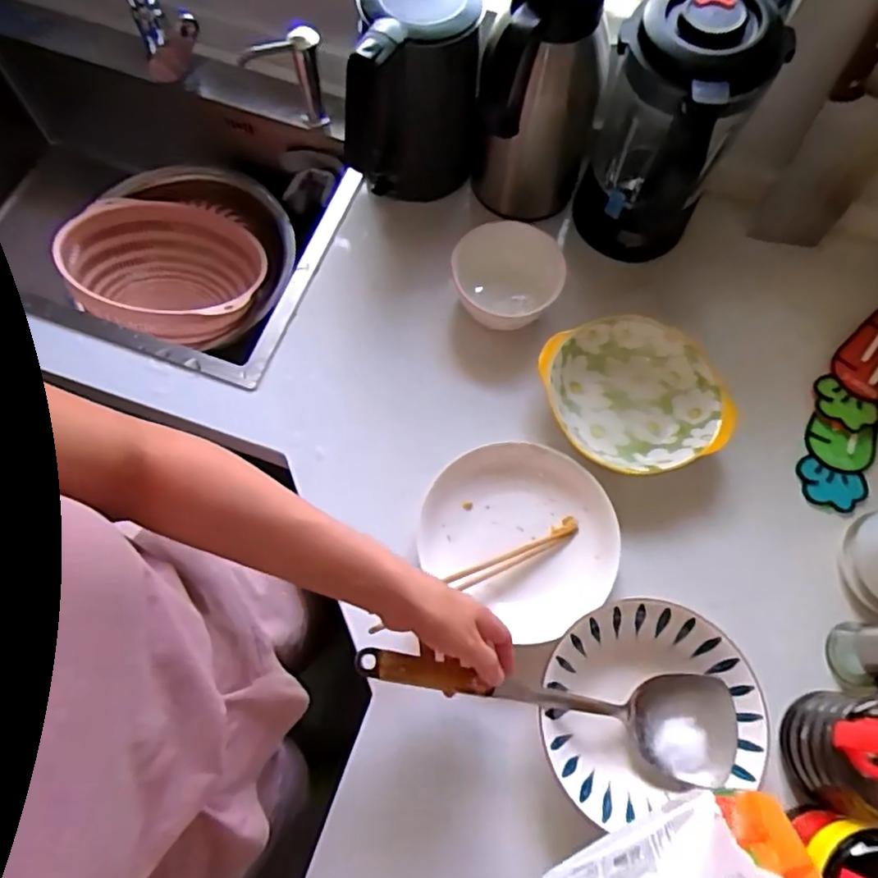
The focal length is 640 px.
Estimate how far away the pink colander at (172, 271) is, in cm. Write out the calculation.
Opposite edges: (57, 232), (255, 294)
True span ≈ 30.6 cm
Span in pixels = √((255 − 57)² + (294 − 232)²) = 207 px
Distance from the camera = focal length × true span / span in pixels = 640 × 30.6 / 207 = 94.6 cm
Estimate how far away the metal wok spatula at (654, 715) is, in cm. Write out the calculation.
Opposite edges: (360, 670), (734, 703)
True span ≈ 33.2 cm
Span in pixels = √((734 − 360)² + (703 − 670)²) = 375 px
Distance from the camera = focal length × true span / span in pixels = 640 × 33.2 / 375 = 56.7 cm
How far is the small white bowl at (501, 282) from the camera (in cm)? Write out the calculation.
Opposite edges: (452, 275), (566, 275)
True span ≈ 14.0 cm
Span in pixels = 566 − 452 = 114 px
Distance from the camera = focal length × true span / span in pixels = 640 × 14.0 / 114 = 78.6 cm
